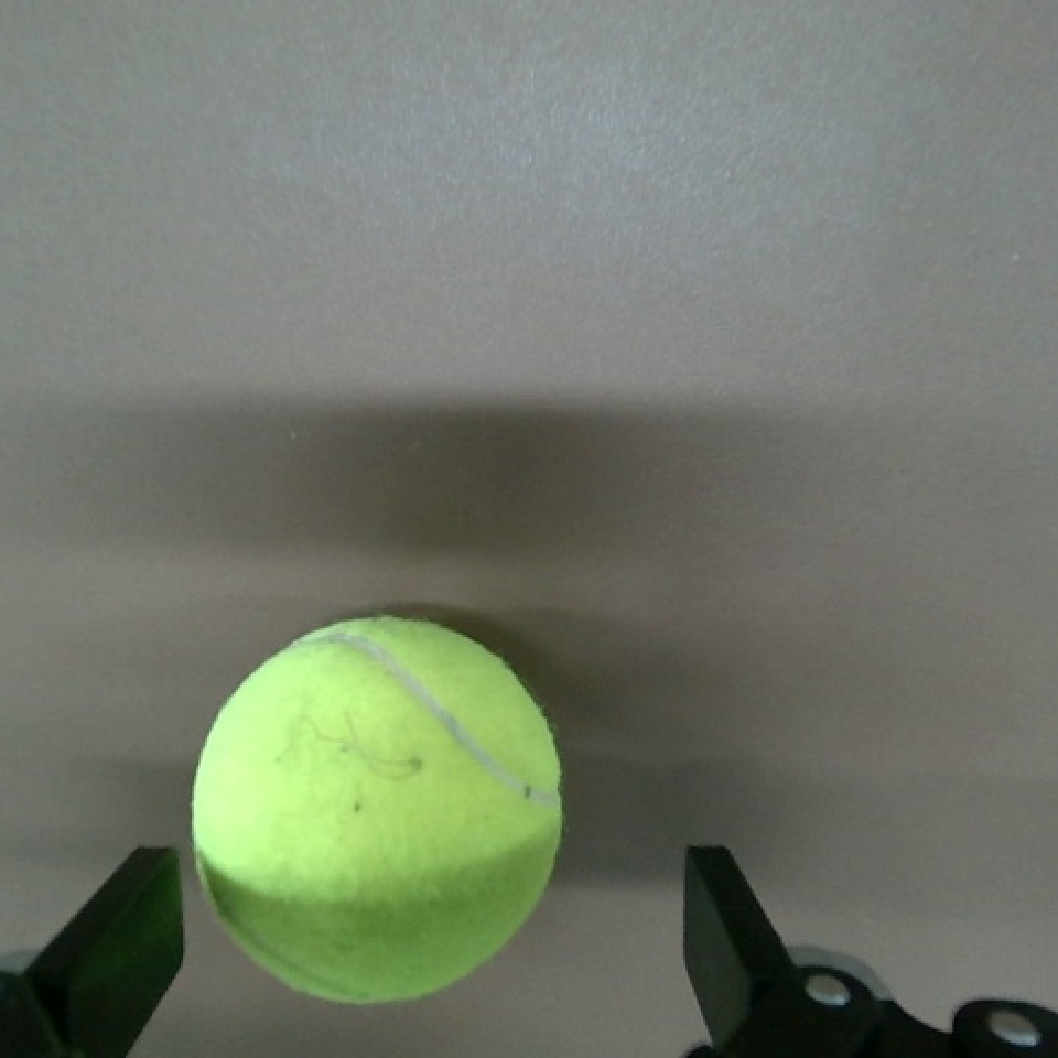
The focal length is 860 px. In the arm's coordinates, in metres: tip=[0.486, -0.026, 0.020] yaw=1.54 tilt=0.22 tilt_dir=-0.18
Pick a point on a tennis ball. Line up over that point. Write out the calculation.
Tennis ball: at (378, 803)
Spot straight below the gripper: (436, 861)
Offset right in the image ~ -0.005 m
Offset up in the image ~ 0.031 m
Image right, in the arm's axes = (cos(yaw), sin(yaw)) = (cos(1.54), sin(1.54)) = (0.031, 1.000)
Image up, in the arm's axes = (-sin(yaw), cos(yaw)) = (-1.000, 0.031)
Move = offset right * image right + offset up * image up = -0.005 * (0.031, 1.000) + 0.031 * (-1.000, 0.031) = (-0.031, -0.004) m
Goal = tip + move = (0.486, -0.026) + (-0.031, -0.004) = (0.455, -0.030) m
Distance to move = sqrt((-0.031)**2 + (-0.004)**2) = 0.031 m
Lined up before the move (within 0.02 m)? 0.031 >= 0.02, so no
